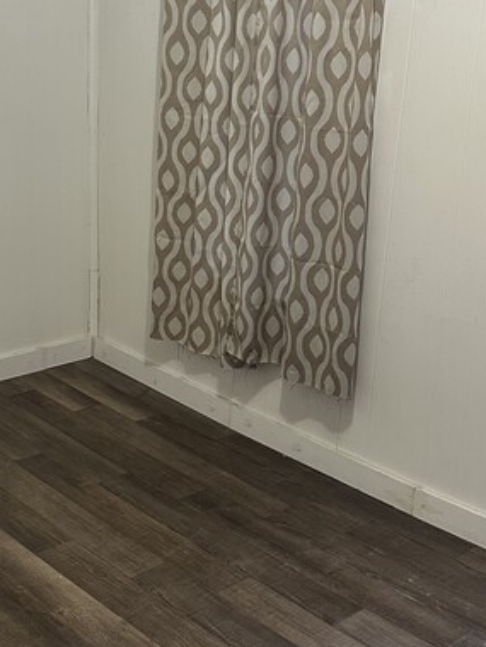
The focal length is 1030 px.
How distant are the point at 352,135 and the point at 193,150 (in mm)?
647

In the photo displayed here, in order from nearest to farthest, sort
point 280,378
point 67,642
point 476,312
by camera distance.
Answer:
point 67,642, point 476,312, point 280,378

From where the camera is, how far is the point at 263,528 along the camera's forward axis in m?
2.92

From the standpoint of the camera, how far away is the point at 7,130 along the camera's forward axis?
141 inches

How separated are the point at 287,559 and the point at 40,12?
6.78 ft

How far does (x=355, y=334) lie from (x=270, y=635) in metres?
0.94

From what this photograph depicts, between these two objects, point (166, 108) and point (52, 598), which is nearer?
point (52, 598)

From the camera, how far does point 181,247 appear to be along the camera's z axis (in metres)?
3.47

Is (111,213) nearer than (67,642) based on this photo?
No

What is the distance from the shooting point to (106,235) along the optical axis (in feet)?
12.9

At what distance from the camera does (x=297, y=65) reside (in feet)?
9.73

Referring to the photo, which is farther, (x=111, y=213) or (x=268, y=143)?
(x=111, y=213)

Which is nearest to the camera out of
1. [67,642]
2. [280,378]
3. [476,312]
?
[67,642]

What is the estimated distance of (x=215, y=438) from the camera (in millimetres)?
3466

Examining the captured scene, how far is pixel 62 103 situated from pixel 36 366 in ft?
3.30

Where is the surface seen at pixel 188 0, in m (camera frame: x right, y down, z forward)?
(-0.17, -1.02, 3.23)

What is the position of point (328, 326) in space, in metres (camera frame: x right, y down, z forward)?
(0.25, 0.01, 3.05)

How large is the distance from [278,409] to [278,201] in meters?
0.69

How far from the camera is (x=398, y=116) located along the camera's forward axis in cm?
285

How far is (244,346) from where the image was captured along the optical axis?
10.6 ft

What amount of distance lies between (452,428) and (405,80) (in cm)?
96

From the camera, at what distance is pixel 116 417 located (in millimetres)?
3565

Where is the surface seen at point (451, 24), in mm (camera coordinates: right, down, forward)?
(534, -774, 2695)
